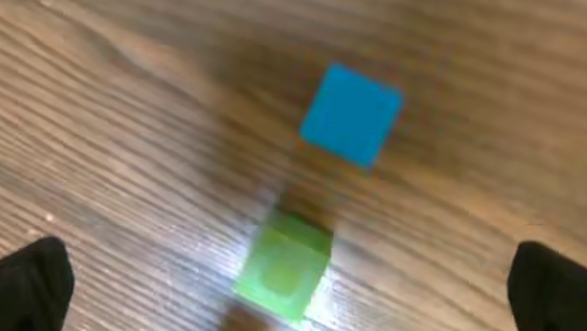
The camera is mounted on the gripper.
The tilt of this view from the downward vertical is 8 deg.
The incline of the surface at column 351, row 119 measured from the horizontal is 4 deg.
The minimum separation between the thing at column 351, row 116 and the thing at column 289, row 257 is 3 centimetres.
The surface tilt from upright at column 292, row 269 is 87 deg.
